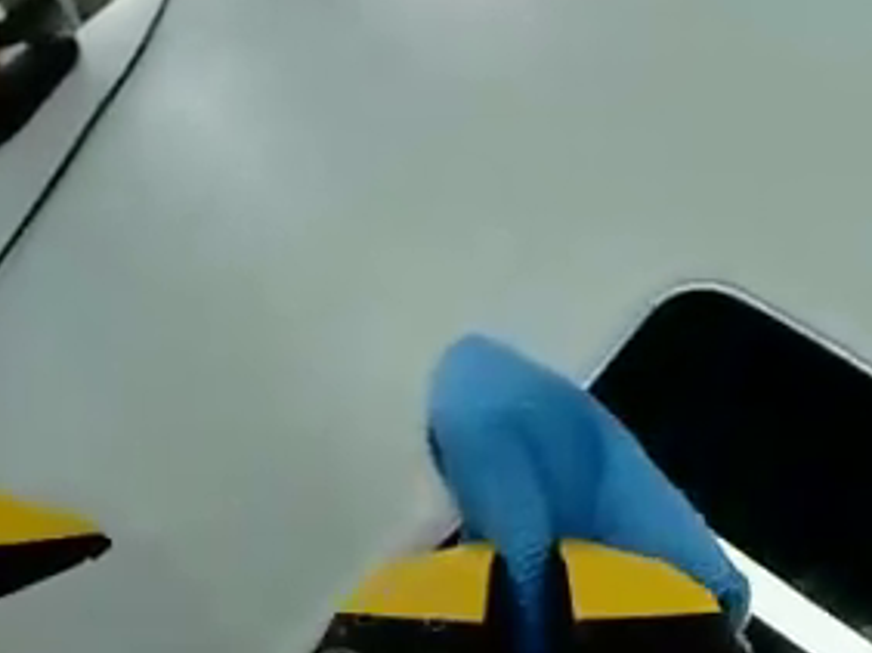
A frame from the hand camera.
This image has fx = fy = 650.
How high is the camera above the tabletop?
147 millimetres
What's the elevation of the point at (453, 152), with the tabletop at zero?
0 millimetres
